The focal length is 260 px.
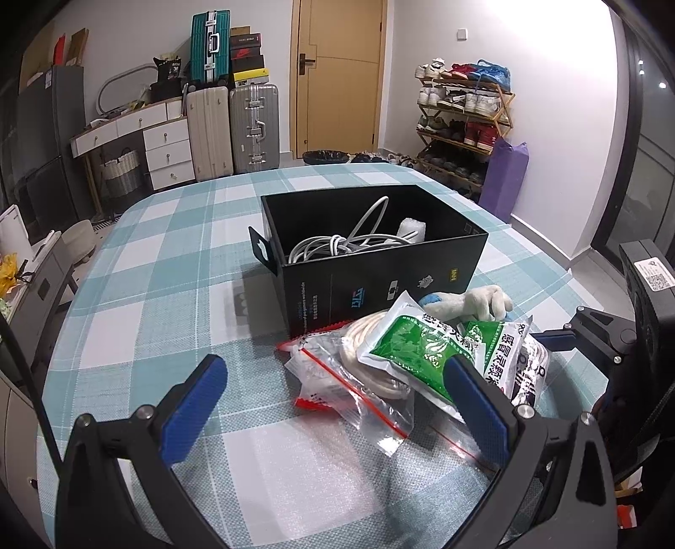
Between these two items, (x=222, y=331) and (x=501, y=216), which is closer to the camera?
(x=222, y=331)

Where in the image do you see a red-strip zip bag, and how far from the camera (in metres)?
(338,380), 0.129 metres

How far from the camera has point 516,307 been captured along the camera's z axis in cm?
23.2

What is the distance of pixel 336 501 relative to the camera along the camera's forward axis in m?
0.105

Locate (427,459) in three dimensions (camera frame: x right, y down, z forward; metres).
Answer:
(0.056, 0.109, 0.124)

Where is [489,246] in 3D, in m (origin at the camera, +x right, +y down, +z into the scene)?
(0.222, -0.050, 0.327)

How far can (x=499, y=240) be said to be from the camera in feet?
1.131

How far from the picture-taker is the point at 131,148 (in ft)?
4.256

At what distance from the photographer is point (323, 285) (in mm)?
163

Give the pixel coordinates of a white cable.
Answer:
(338, 245)

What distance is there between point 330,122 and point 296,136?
365 millimetres

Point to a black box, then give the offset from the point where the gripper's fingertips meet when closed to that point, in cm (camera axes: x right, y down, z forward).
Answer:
[380,292], offset (3.2, -2.7, 5.8)

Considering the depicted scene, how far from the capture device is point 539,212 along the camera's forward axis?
45.54 inches

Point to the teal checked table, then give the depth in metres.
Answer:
(169, 262), 0.264 metres

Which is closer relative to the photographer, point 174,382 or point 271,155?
point 174,382

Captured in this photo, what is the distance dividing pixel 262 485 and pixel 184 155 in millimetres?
1960

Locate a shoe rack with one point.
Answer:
[464, 118]

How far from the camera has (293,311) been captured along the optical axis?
0.169 m

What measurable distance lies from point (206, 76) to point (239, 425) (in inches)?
77.63

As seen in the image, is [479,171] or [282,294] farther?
[479,171]

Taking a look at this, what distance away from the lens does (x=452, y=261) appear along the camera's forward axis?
19.8 centimetres

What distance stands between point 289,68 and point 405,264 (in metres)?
2.405
